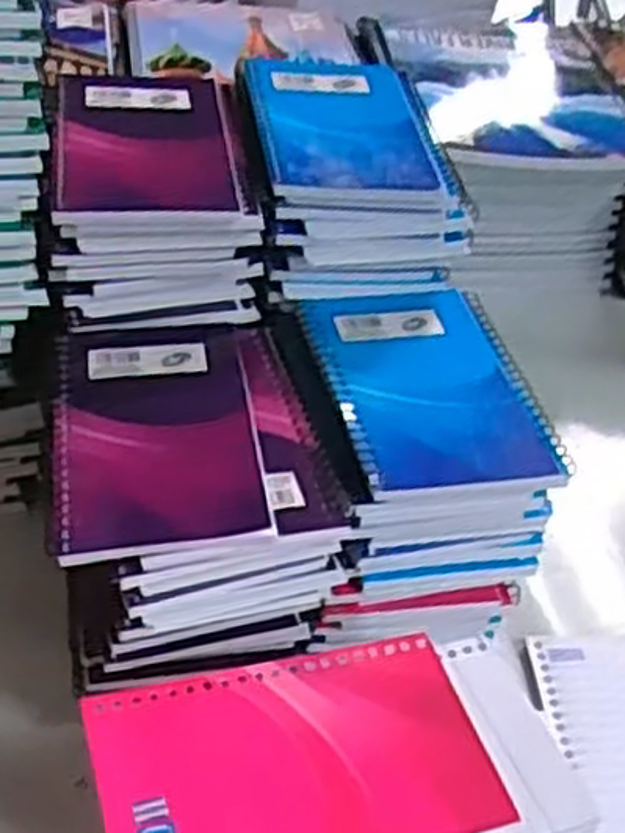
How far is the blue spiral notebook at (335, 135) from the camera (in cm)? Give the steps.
Edge pixels: (244, 64), (456, 203)
Physical size ≈ 12.5 cm
Size in pixels = √((456 − 244)² + (203 − 64)²) = 254 px
Focal length ≈ 1090 px
Depth = focal length × physical size / size in pixels = 1090 × 12.5 / 254 = 53.6 cm
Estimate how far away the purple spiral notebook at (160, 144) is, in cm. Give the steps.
Edge pixels: (51, 146), (234, 146)
Physical size ≈ 8.5 cm
Size in pixels = 234 − 51 = 183 px
Depth = focal length × physical size / size in pixels = 1090 × 8.5 / 183 = 50.6 cm
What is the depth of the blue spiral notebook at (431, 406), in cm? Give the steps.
Edge pixels: (298, 308), (565, 481)
Physical size ≈ 14.2 cm
Size in pixels = √((565 − 298)² + (481 − 308)²) = 318 px
Depth = focal length × physical size / size in pixels = 1090 × 14.2 / 318 = 48.7 cm
